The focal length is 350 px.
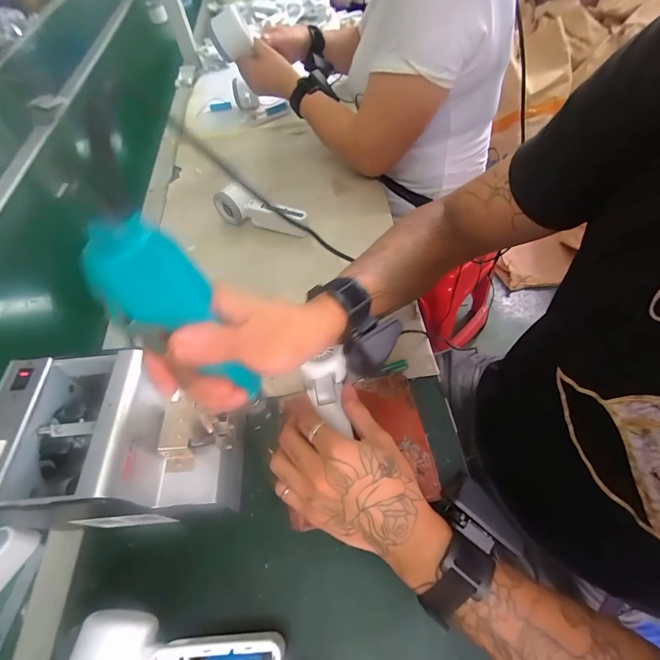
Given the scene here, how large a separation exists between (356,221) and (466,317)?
82.8 cm

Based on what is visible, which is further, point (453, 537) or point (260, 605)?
point (260, 605)

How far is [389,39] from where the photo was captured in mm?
489

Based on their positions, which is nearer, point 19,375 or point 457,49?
point 19,375

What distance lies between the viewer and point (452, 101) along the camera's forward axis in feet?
1.768

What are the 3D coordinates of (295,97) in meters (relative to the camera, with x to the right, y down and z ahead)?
(-0.058, -0.396, 0.601)

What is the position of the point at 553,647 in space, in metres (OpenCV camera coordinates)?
(0.152, 0.216, 0.240)

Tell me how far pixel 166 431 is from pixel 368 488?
18.0 cm

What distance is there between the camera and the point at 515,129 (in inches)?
54.85

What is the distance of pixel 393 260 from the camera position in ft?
1.128

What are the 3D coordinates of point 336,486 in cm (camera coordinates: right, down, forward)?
(0.5, 12.4, 28.1)

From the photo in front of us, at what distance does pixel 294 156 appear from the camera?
698 millimetres

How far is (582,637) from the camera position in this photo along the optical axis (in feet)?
0.793

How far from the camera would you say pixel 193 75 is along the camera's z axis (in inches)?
36.06

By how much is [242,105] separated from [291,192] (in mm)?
317

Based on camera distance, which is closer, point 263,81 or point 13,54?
point 263,81

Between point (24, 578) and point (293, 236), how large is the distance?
521 mm

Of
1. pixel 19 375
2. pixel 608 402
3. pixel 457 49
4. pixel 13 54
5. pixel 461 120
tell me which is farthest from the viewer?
pixel 13 54

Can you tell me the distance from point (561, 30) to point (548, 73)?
0.604 ft

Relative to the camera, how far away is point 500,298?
131.9 cm

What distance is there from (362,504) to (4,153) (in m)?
1.569

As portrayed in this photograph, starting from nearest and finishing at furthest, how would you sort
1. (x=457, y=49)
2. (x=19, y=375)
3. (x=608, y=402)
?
1. (x=608, y=402)
2. (x=19, y=375)
3. (x=457, y=49)

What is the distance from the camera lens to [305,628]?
1.041ft
